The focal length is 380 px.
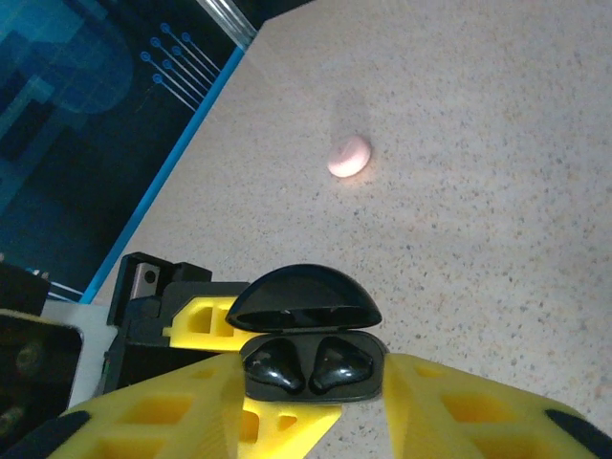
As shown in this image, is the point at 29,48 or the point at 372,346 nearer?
the point at 372,346

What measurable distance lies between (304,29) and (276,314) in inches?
25.94

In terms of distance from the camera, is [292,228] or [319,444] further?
[292,228]

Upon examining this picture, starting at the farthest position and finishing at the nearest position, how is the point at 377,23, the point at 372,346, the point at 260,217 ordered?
the point at 377,23 → the point at 260,217 → the point at 372,346

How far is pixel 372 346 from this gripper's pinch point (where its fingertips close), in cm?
2.3

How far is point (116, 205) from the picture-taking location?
71.8 centimetres

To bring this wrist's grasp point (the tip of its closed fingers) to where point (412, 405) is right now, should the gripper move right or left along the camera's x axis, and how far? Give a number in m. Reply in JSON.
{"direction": "right", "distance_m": 0.018}

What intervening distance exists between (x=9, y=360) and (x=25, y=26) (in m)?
0.705

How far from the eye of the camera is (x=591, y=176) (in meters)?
0.248

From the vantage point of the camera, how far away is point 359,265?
12.99 inches

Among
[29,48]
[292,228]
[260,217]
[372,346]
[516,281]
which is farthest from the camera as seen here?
[29,48]

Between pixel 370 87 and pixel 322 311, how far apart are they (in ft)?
1.314

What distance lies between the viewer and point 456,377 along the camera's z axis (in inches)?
2.97

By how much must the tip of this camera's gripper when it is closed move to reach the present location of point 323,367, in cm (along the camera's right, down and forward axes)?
(0.3, 0.4, 1.4)

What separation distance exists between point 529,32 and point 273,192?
12.05 inches

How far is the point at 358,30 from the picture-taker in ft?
1.748

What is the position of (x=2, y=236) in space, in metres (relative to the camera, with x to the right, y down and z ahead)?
(-0.497, 0.005, 0.604)

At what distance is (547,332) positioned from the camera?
221 millimetres

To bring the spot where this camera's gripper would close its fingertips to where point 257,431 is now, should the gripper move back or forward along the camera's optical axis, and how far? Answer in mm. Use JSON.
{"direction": "forward", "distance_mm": 34}

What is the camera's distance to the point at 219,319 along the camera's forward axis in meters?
0.142

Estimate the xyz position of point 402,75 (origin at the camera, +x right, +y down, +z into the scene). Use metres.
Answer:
(0.108, -0.180, 0.423)

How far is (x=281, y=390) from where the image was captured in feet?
0.364

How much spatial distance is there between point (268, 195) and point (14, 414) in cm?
37.4

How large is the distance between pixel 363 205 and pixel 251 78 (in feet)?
1.447

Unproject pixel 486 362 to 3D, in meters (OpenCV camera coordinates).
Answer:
(0.112, 0.081, 0.233)

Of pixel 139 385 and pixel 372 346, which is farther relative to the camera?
pixel 372 346

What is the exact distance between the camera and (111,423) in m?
0.060
